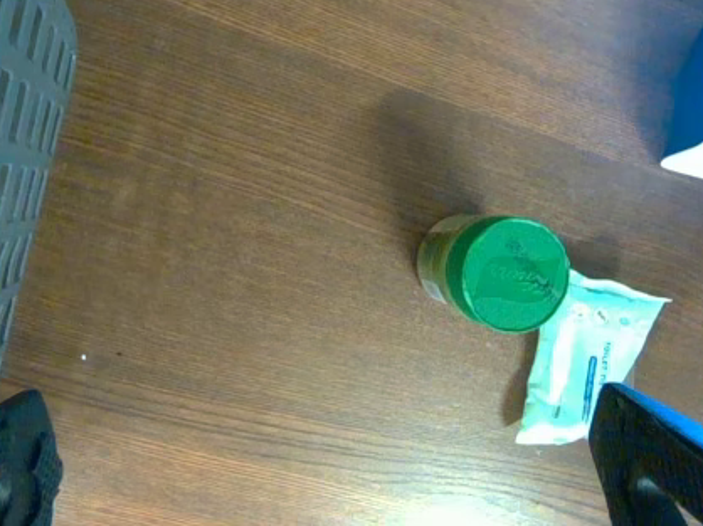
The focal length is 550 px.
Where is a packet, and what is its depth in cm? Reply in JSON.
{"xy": [591, 338], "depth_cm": 38.4}
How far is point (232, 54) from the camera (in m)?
0.367
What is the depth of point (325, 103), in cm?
37.7
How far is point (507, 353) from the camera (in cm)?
40.0
